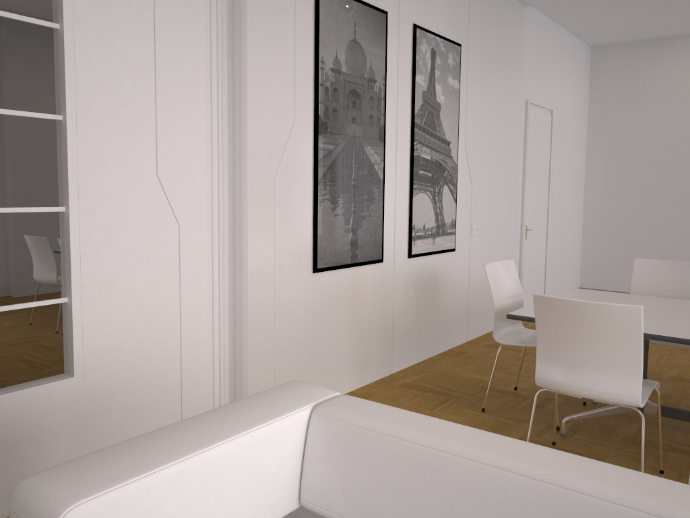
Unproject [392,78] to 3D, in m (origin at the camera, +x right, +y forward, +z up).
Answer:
(0.34, 4.34, 1.22)

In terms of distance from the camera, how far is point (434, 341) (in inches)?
201

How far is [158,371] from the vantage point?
10.1 ft

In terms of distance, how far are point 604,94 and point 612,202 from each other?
1559 mm

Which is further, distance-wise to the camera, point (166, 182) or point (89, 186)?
point (166, 182)

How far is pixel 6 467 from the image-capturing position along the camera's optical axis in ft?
8.26

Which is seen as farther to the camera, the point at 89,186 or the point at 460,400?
the point at 460,400

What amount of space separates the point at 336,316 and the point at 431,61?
2.19 m

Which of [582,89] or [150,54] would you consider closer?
[150,54]

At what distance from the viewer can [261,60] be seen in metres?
3.30

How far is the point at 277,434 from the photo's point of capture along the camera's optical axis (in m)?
1.43

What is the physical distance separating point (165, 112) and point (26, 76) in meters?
0.67

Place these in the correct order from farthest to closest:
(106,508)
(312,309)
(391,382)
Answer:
1. (391,382)
2. (312,309)
3. (106,508)

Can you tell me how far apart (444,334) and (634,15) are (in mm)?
4703

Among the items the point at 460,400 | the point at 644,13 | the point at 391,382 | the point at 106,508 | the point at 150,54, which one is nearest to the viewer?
the point at 106,508

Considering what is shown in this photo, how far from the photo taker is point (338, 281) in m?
3.98

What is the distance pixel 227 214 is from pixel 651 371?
11.7 ft

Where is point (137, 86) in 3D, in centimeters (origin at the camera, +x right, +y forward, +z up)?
(-100, 289, 77)

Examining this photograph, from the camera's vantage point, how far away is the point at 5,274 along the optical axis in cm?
251

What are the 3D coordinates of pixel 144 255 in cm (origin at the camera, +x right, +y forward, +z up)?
(-100, 298, -4)

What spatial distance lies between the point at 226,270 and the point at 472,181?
9.37 feet

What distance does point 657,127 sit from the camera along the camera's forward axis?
818 centimetres

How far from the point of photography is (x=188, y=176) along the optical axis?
316 centimetres
